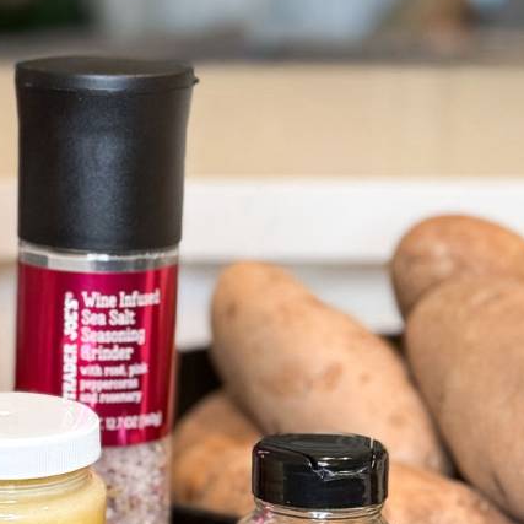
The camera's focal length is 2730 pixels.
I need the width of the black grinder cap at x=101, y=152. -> 5.9 centimeters
